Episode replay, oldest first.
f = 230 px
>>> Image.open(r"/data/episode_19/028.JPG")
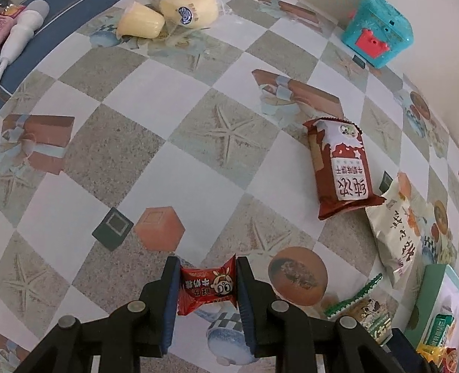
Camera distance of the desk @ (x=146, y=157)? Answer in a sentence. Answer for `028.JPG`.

The camera is 15.1 cm from the desk @ (x=146, y=157).

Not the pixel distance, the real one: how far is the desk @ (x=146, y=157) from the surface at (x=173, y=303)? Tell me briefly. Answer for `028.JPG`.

Close to 10.4 cm.

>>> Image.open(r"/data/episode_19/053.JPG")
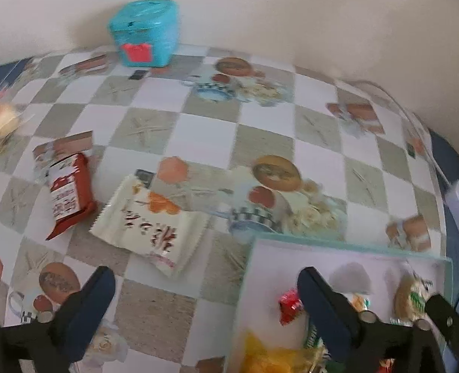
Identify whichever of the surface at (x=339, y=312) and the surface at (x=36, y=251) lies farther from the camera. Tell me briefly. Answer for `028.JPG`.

The surface at (x=339, y=312), by depth.

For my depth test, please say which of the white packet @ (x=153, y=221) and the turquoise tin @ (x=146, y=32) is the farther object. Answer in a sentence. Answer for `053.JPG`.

My answer is the turquoise tin.

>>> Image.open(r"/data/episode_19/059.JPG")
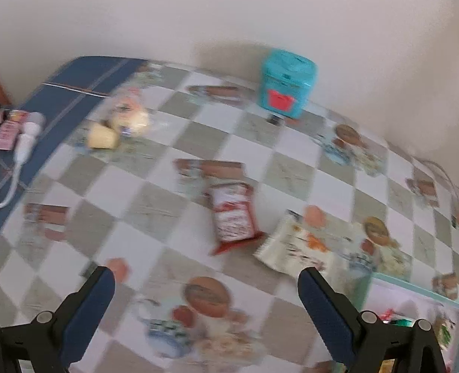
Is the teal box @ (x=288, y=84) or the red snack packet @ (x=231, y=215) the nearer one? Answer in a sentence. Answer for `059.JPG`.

It looks like the red snack packet is nearer.

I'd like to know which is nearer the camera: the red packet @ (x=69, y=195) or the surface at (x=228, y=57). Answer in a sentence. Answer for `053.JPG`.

Pretty sure it's the red packet @ (x=69, y=195).

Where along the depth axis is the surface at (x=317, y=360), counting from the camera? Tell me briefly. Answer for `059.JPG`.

Looks like 18.5 cm.

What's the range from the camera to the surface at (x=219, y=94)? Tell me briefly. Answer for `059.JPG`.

Approximately 38.4 cm.

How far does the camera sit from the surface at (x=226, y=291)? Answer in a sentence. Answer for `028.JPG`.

That's 10.4 cm.

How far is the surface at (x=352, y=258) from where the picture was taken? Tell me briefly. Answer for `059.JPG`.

Estimated at 24.9 cm.

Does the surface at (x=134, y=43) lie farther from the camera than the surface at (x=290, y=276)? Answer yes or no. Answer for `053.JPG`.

yes

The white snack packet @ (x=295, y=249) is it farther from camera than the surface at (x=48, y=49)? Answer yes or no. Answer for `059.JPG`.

no

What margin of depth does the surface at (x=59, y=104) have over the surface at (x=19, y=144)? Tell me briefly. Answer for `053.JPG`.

Just about 3.3 cm.

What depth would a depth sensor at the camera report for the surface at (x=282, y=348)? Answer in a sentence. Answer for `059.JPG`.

The camera is 19.2 cm from the surface at (x=282, y=348).

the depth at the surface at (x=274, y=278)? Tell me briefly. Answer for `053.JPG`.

Approximately 18.4 cm.

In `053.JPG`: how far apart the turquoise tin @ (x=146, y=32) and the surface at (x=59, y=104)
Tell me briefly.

Looks like 15.8 cm.

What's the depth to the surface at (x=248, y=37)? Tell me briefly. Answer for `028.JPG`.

About 20.5 cm.

